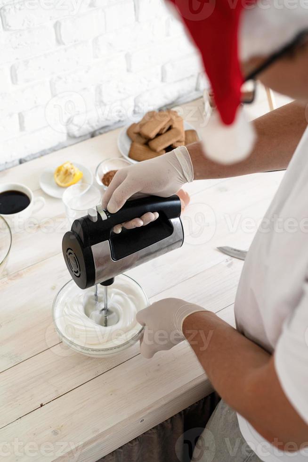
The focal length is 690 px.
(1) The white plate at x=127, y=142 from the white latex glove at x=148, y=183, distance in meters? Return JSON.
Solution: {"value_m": 0.38}
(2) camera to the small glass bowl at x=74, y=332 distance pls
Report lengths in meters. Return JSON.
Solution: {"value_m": 1.20}
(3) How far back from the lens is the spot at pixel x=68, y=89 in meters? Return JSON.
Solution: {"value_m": 1.48}
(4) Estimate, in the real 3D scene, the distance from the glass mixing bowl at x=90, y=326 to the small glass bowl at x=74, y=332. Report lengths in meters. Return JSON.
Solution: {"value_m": 0.03}
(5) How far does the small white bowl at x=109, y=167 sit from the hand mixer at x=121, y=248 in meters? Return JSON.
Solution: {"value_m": 0.42}
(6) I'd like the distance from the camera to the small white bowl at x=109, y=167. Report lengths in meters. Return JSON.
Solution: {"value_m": 1.49}
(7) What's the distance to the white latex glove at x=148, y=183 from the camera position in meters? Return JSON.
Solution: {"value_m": 1.19}
